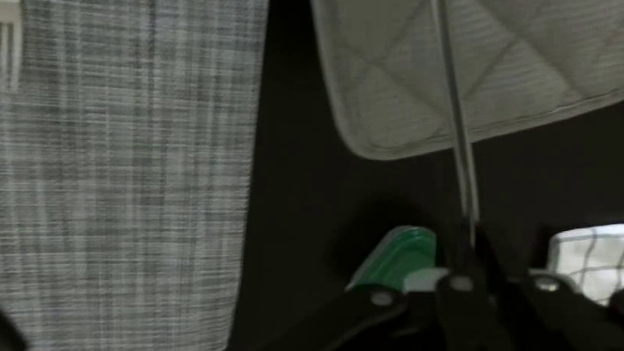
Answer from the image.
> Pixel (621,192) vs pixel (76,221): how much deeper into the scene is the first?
9.8 cm.
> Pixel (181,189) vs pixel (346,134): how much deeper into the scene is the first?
10.8 cm.
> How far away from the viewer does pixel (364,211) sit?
43.2 cm.
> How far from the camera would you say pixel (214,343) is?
44.3 cm.
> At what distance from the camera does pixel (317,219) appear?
42.6 cm.
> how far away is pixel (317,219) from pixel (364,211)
3.7 cm.
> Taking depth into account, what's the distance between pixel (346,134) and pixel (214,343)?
23.8 cm.
